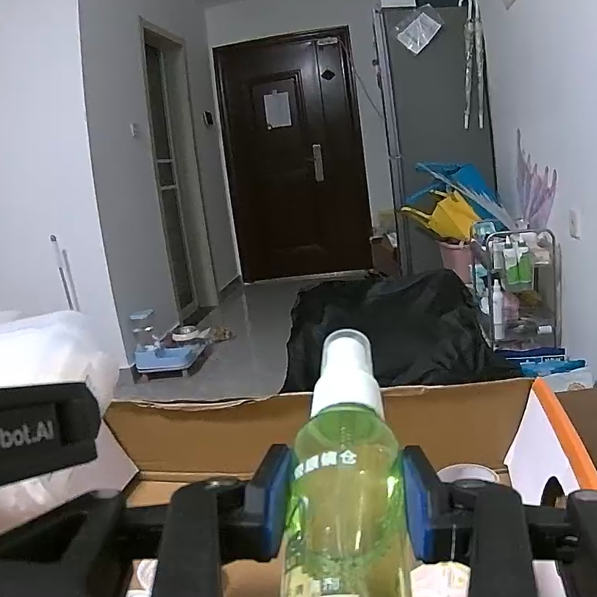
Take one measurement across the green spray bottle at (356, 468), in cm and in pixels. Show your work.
True size ≈ 2.5 cm
Edges: (294, 466), (402, 471)
Size in the image = √((402 − 294)² + (471 − 466)²) = 108 px
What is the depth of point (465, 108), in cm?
265.5
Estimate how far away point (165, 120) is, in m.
3.521
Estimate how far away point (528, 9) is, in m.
1.666
